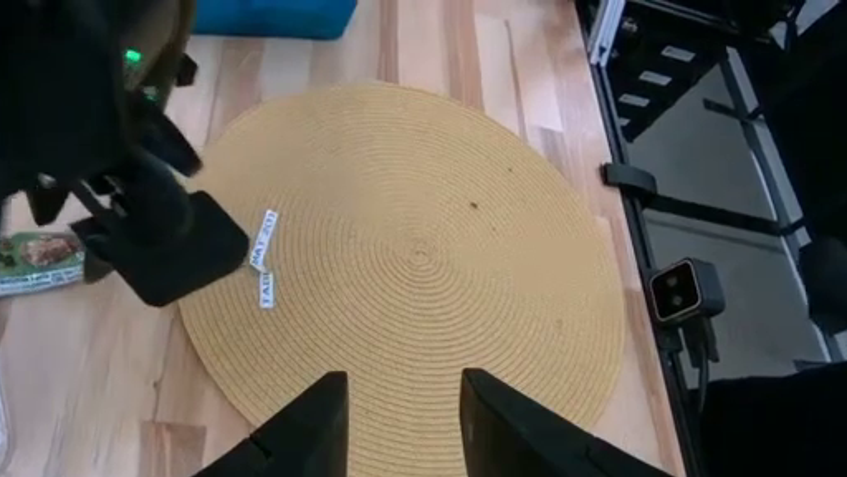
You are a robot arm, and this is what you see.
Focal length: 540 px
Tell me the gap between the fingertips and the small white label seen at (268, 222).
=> 32.5 cm.
